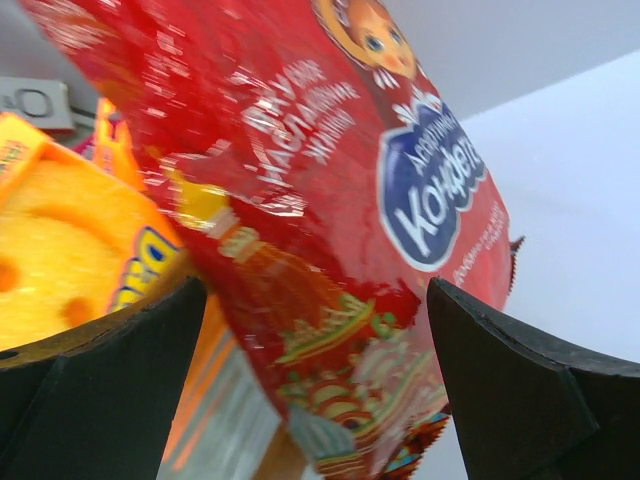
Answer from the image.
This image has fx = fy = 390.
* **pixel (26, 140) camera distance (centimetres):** 16.5
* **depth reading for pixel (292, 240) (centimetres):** 12.3
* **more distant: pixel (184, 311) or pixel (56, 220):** pixel (56, 220)
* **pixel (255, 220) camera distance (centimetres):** 12.1
